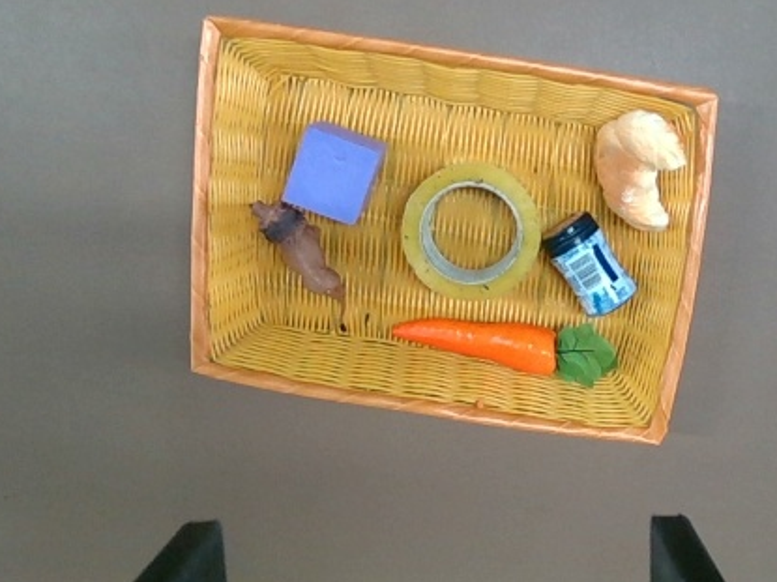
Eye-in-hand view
- Which would take fewer copies to span the length of a table: the basket at [448, 107] or the tape?
- The basket
- Is a small cleared corner of the counter enough for the basket at [448, 107] if it's enough for the tape?
- No
